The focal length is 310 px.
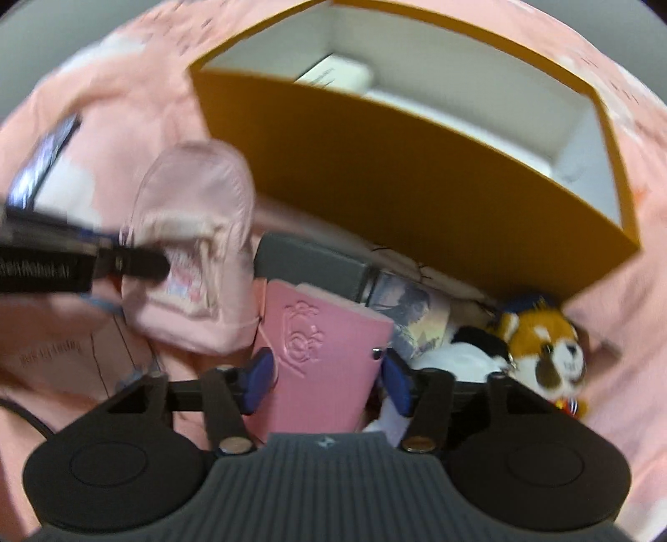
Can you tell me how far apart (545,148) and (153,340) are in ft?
1.37

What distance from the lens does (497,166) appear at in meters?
0.12

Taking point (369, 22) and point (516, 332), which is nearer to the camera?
point (516, 332)

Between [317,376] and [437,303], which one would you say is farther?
[437,303]

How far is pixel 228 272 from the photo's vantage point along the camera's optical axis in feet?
0.50

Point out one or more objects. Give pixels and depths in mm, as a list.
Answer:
- pink card holder [321, 367]: 136 mm

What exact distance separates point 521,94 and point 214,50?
0.29 meters

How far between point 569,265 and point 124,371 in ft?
0.90

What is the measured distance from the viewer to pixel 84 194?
6.20 inches

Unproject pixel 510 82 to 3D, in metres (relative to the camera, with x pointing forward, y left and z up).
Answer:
(0.233, -0.185, 0.203)

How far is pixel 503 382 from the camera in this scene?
0.08m

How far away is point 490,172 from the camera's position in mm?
129

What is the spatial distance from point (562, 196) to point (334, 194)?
143 mm

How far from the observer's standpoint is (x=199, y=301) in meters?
0.16

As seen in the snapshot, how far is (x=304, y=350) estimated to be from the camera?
0.456 feet

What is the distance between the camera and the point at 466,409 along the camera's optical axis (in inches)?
2.94

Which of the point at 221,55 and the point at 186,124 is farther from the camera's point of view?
the point at 186,124

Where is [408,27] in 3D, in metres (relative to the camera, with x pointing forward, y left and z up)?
(0.234, -0.081, 0.259)
